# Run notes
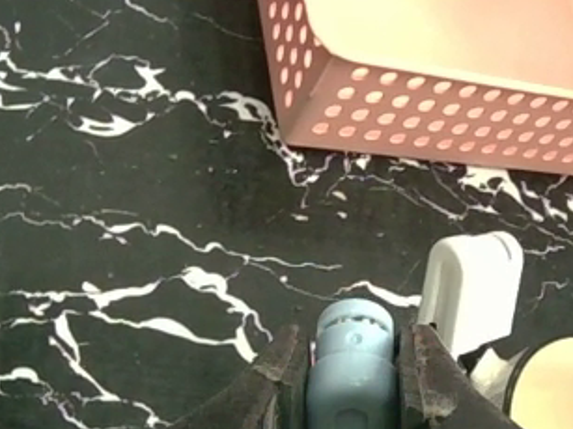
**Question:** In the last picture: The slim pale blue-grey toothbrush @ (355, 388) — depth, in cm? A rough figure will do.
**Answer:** 13cm.

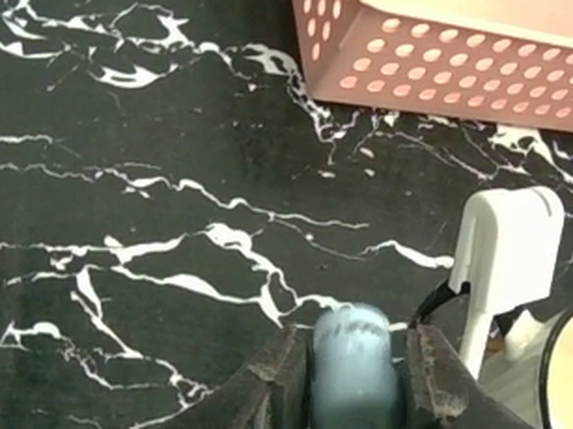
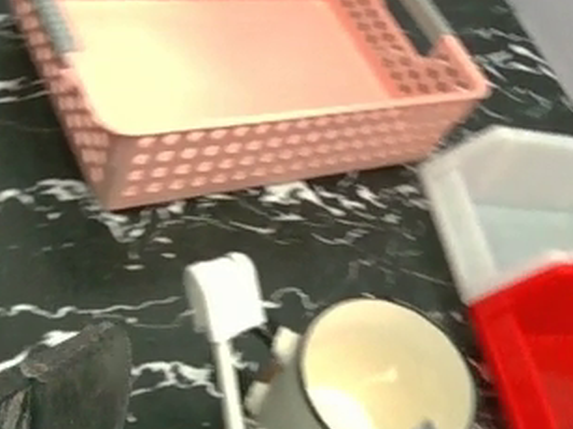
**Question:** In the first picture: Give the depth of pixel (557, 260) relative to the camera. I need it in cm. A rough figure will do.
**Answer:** 46cm.

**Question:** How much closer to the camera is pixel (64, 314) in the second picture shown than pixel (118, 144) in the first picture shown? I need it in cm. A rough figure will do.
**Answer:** 7cm.

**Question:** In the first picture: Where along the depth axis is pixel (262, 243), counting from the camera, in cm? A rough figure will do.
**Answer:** 39cm.

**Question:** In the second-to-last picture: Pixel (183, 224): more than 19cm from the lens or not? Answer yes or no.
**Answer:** Yes.

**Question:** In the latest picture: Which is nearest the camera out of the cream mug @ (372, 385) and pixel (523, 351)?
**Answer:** The cream mug @ (372, 385).

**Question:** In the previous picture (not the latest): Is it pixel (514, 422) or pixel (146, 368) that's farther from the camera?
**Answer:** Pixel (146, 368).

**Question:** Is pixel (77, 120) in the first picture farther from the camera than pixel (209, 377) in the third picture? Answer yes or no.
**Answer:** No.

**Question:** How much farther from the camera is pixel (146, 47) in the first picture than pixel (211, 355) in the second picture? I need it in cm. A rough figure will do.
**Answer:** 10cm.

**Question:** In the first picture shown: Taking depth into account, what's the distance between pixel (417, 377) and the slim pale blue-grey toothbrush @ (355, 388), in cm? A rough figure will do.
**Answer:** 2cm.

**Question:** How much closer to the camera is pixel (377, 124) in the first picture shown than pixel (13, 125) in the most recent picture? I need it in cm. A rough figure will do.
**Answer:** 13cm.

